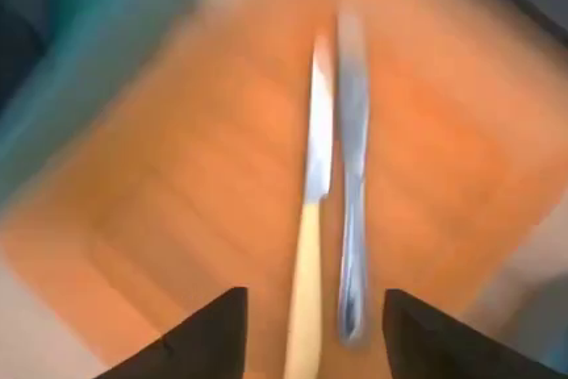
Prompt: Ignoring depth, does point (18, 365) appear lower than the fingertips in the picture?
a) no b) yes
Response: b

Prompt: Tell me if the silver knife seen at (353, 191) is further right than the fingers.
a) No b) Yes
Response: b

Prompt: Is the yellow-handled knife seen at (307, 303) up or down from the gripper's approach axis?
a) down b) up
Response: a

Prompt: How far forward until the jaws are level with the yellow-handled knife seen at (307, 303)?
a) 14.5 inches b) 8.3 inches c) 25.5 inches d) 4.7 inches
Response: d

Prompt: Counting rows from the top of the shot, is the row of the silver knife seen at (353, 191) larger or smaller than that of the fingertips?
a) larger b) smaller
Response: b

